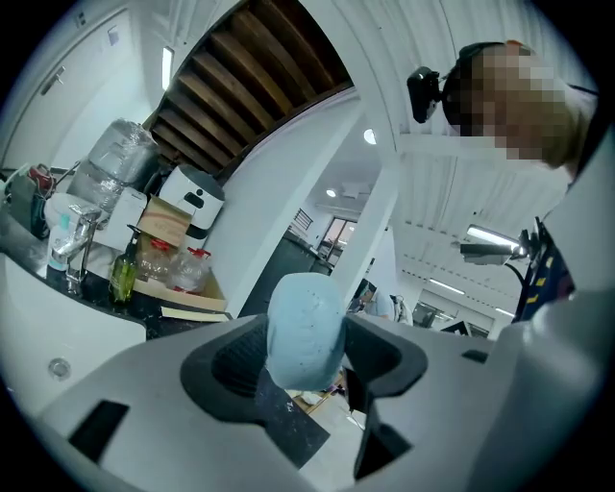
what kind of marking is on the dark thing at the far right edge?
it has yellow diagonal stripes on it.

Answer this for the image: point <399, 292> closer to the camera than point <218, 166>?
No

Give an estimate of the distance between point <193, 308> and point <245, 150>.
1.93 metres

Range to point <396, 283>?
5.14 metres

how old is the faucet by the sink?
can't tell its age from a photo.

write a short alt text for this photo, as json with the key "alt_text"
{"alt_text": "fisheye view from a gripper in a white room, with a sink, a cluttered counter and wooden stairs overhead"}

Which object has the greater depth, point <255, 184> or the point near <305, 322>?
Point <255, 184>

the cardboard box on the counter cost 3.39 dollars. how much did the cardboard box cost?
3.39 dollars

